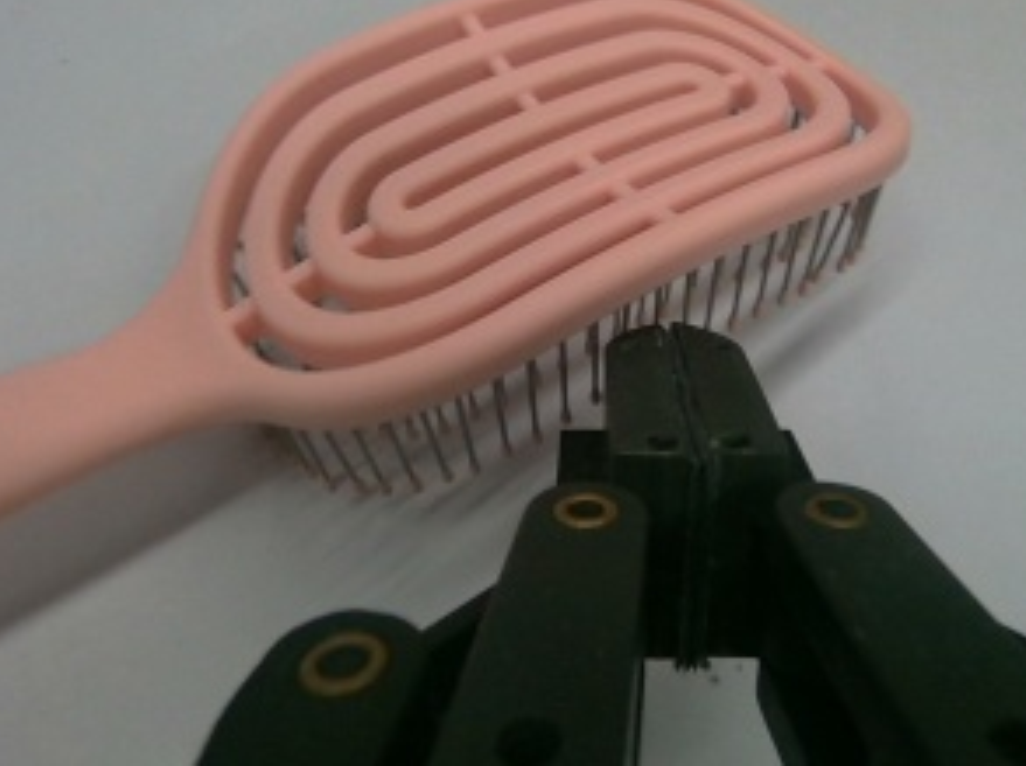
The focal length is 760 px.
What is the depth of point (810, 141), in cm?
10.9
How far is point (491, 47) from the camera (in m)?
0.121
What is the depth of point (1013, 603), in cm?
12.2
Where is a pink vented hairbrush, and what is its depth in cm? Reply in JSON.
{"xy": [579, 141], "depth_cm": 10.5}
